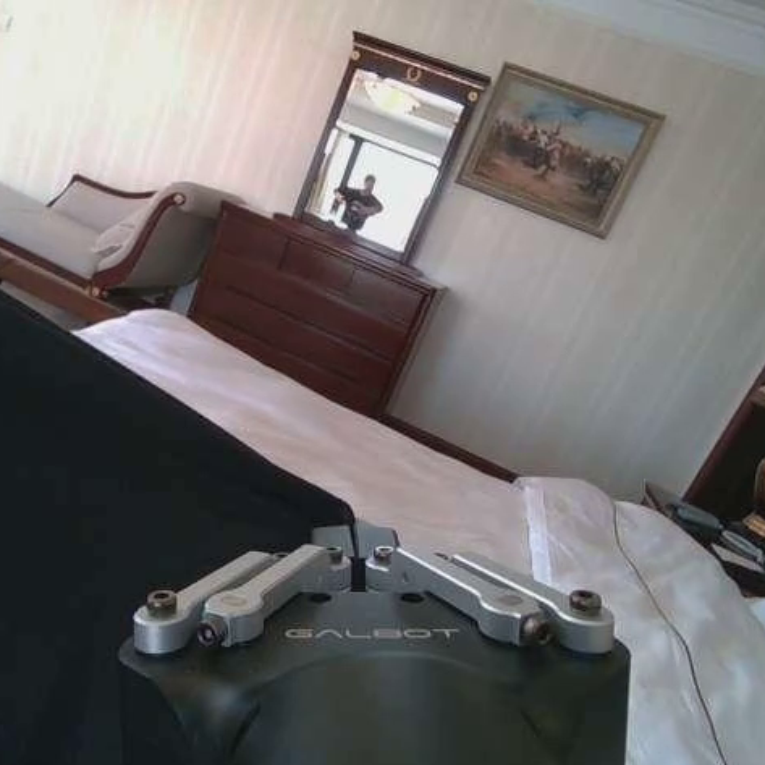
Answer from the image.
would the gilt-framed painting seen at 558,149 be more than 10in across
yes
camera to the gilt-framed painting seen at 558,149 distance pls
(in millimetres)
Looks like 3157mm.
